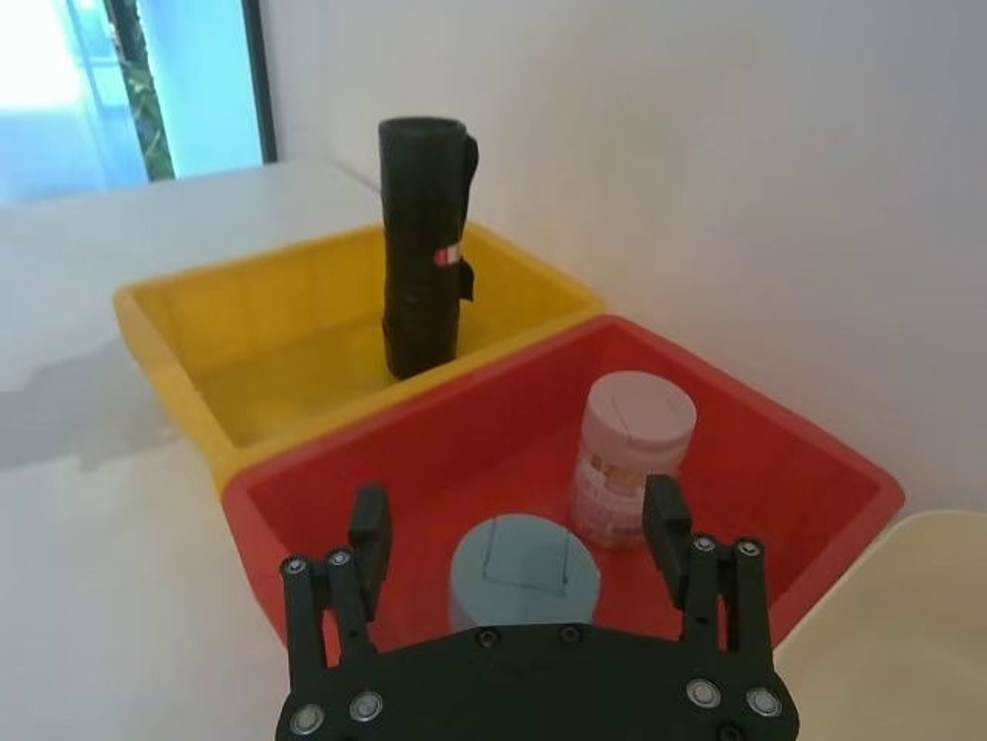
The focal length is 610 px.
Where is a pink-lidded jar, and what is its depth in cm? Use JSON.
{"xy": [639, 420], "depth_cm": 26.4}
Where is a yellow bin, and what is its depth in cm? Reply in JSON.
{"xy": [258, 351], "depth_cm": 41.9}
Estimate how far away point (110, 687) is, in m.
0.244
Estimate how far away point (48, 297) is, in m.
0.465
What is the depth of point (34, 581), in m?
0.278
